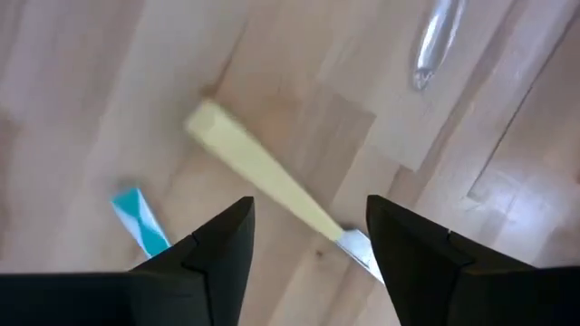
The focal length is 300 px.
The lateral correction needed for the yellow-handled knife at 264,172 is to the left.
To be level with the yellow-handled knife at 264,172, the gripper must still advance 6cm.
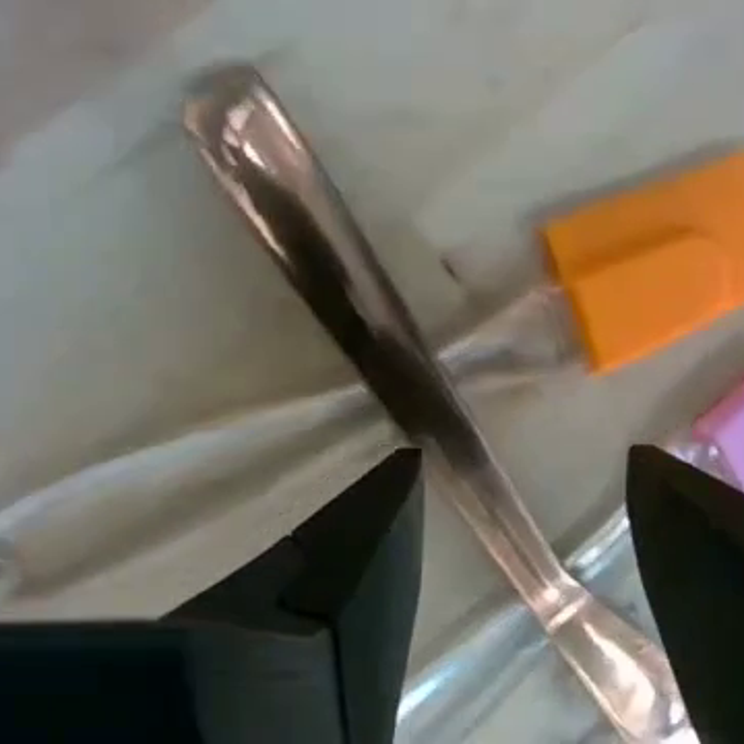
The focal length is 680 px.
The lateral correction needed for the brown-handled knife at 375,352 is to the left.
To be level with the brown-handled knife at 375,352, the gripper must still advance 2cm.
